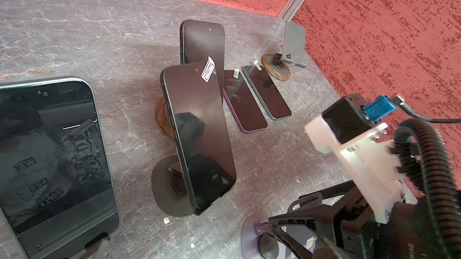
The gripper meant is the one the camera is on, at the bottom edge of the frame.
Query: how much do we translate the arm in the plane perpendicular to the gripper's axis to target the neighbour phone at pixel (29, 131)
A rough figure will do. Spell it out.
Result: Left: one hundred seventeen millimetres, up: twenty-nine millimetres.
Query: how much do we translate the arm in the plane perpendicular to the gripper's axis to target the white sticker at pixel (209, 68)
A rough figure will do. Spell it out.
Result: Left: zero millimetres, up: forty-five millimetres.
Query: How far is the grey stand at pixel (173, 203) laterally from where the fingertips are? A rough figure will do. Spell it out.
Result: Left: forty-nine millimetres.
Query: Depth of the white sticker at pixel (209, 68) from the viewer? A rough figure will do. Spell it out.
Result: Two hundred thirty-three millimetres.
Query: If I'm looking through this camera, how far away is the neighbour phone at pixel (29, 131)? A rough figure will do. Spell it out.
Result: One hundred thirty-three millimetres.
